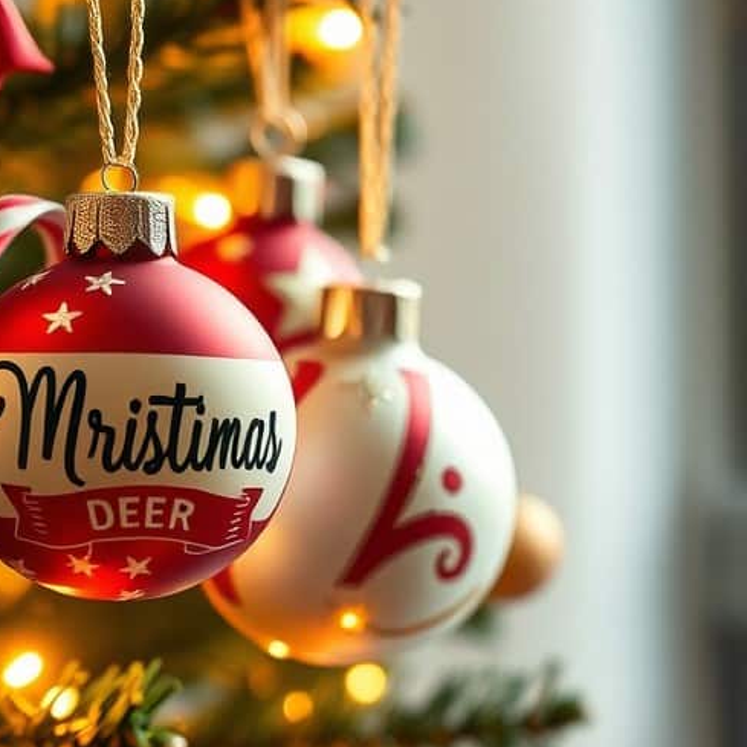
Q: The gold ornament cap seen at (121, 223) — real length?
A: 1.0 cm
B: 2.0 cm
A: B
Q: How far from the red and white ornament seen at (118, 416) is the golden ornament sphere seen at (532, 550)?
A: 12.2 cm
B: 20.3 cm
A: B
